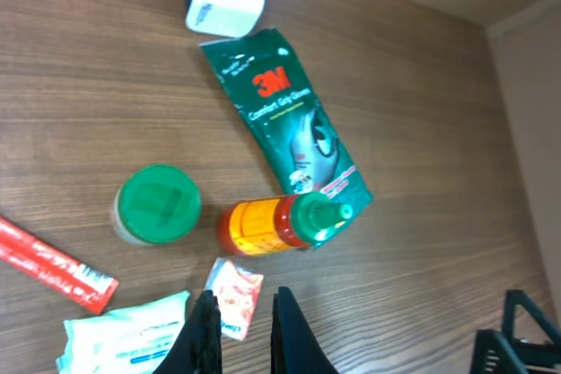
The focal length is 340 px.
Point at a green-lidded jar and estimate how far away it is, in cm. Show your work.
Location: (156, 209)
Edges: (156, 165), (156, 244)
Size in the image = 244 - 165 = 79 px
Actual size ≈ 6.6 cm
Distance = focal length × actual size / size in the image = 340 × 6.6 / 79 = 28.4 cm
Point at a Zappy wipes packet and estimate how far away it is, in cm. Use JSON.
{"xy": [122, 340], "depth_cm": 30.0}
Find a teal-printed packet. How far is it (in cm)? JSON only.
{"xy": [257, 67], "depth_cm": 43.5}
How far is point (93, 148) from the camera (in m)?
0.341
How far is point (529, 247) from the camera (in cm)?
71.3
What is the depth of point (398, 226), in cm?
53.3
